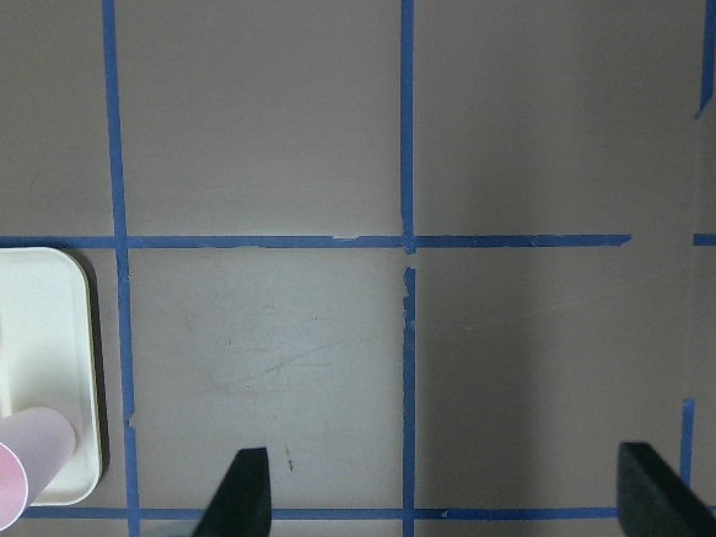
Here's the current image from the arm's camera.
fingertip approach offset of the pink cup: 26.8 cm
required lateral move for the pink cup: Left
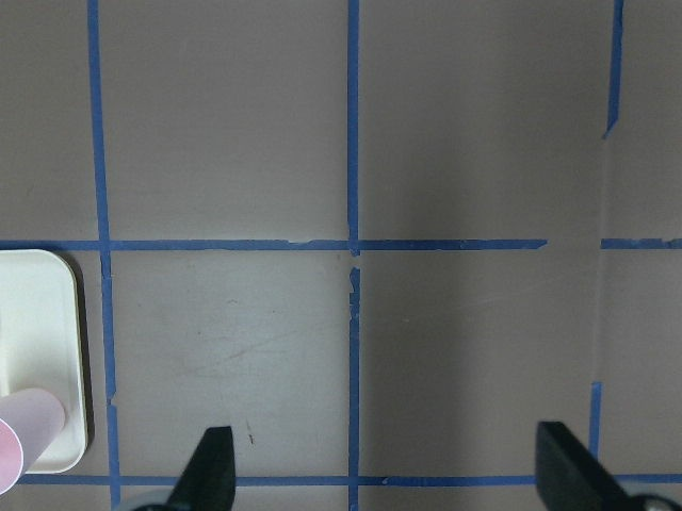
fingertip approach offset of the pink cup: 26.7 cm
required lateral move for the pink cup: Left
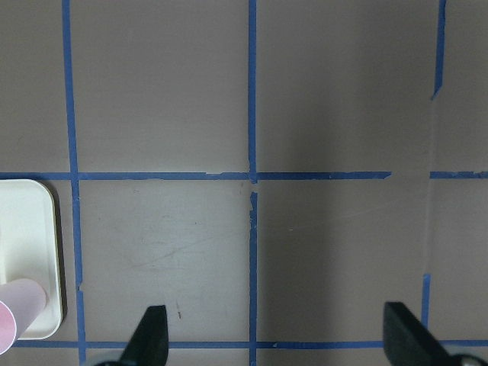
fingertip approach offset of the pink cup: 26.8 cm
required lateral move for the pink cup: Left
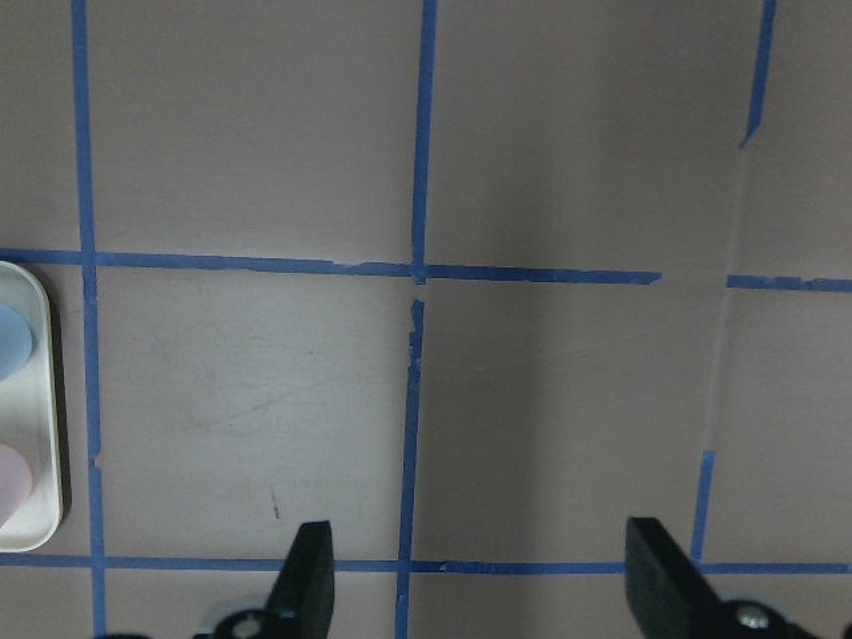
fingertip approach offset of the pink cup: 27.6 cm
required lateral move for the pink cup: Left
